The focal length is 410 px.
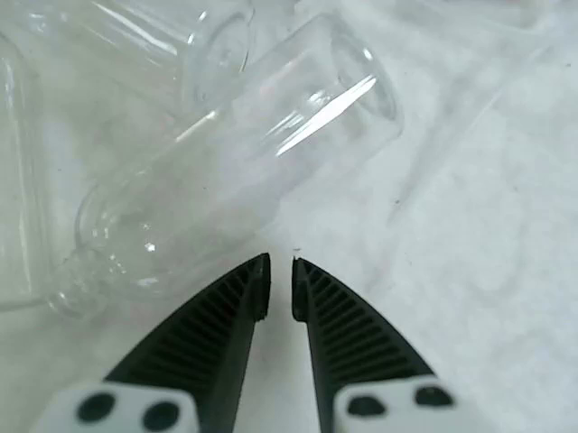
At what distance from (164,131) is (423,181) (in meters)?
0.102

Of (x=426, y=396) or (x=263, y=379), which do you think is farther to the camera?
(x=263, y=379)

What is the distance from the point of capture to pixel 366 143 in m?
0.157

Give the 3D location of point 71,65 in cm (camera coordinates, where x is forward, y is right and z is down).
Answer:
(16.5, -9.1, -6.1)

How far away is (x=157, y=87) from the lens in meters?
0.162

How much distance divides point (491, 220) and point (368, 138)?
5.6 centimetres

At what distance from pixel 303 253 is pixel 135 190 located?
69mm

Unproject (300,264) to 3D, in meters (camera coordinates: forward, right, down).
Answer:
(0.134, 0.001, 0.016)

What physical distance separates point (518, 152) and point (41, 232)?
18.3 centimetres

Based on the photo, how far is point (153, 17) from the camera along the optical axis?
6.54 inches

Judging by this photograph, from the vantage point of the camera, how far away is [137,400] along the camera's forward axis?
72 mm

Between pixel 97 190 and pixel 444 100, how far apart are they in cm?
14.0

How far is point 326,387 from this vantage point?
0.283ft

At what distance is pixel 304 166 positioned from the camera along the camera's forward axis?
15.7cm

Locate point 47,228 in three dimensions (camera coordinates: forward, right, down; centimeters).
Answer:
(15.6, -9.5, 0.5)

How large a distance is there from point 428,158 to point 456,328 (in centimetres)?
6.4

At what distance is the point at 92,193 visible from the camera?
6.27 inches

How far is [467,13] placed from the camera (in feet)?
0.543

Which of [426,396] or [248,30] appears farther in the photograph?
[248,30]

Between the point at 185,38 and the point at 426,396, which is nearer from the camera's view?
the point at 426,396

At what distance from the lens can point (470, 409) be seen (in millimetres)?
75
